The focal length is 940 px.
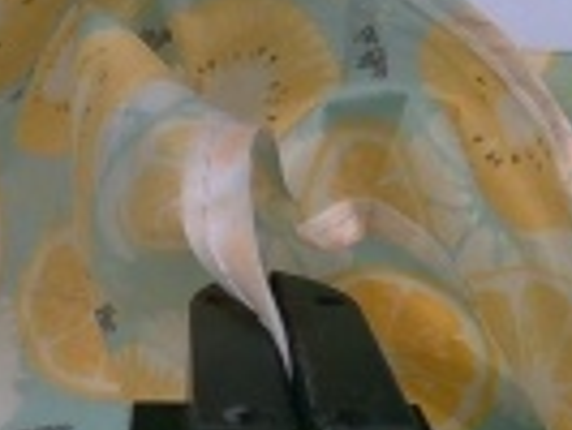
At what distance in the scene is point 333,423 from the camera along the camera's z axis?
0.262 ft

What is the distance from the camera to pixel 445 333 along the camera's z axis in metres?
0.180

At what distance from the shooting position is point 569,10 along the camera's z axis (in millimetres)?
308

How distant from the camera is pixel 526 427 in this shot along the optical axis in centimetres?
17.9

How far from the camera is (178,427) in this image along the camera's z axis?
0.090m

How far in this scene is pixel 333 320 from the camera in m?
0.107
